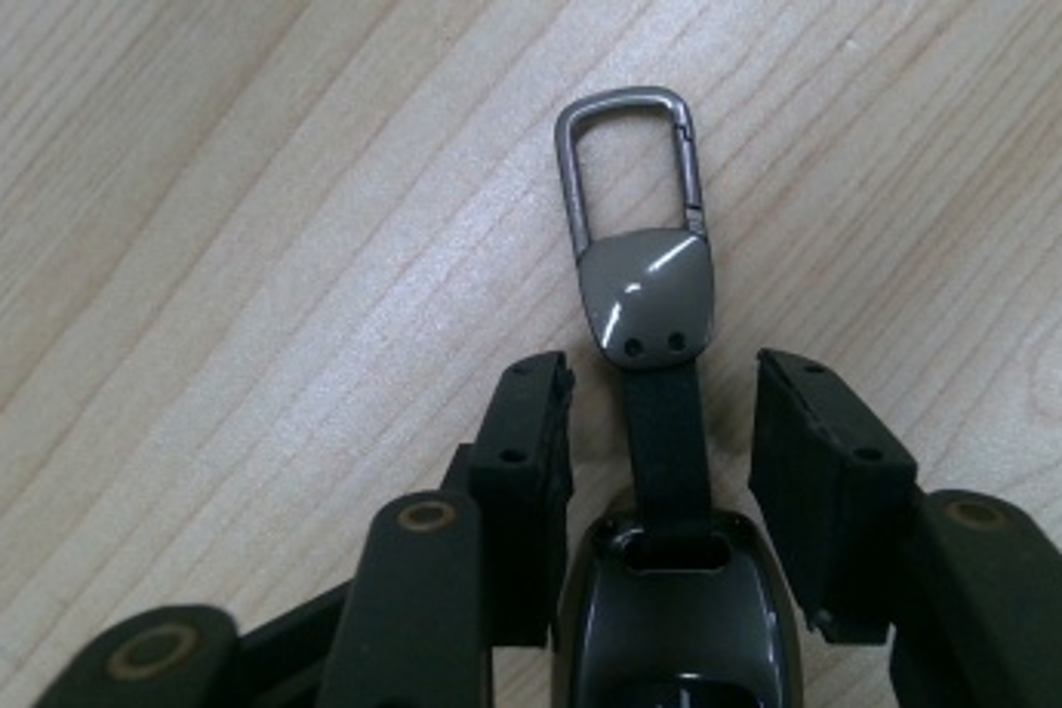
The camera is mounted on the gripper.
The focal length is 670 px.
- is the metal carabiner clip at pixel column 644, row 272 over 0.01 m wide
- Yes
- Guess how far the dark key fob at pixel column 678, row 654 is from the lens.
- Looks like 0.102 m.
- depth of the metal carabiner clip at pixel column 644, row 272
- About 0.101 m from the camera.
